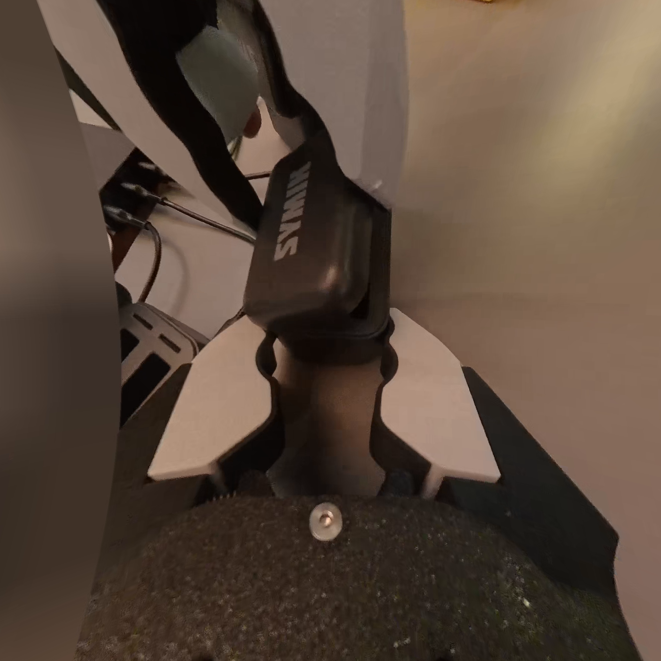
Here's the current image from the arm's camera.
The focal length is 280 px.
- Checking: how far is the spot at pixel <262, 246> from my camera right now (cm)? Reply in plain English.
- By my estimate, the spot at pixel <262, 246> is 9.9 centimetres from the camera.
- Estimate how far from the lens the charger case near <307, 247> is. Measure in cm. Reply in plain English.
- The charger case near <307, 247> has a depth from the camera of 8.4 centimetres.
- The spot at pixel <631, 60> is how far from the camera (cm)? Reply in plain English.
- The spot at pixel <631, 60> appears at a camera distance of 18.9 centimetres.
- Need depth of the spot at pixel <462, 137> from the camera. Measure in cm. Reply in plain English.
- The camera is separated from the spot at pixel <462, 137> by 18.8 centimetres.
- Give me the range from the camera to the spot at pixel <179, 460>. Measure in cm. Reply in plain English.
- From the lens, the spot at pixel <179, 460> is about 6.2 centimetres away.
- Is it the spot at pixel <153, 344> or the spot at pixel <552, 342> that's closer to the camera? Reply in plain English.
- For the spot at pixel <153, 344> versus the spot at pixel <552, 342>, closer to the camera is the spot at pixel <153, 344>.
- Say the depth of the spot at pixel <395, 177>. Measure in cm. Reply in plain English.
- The camera is separated from the spot at pixel <395, 177> by 8.0 centimetres.
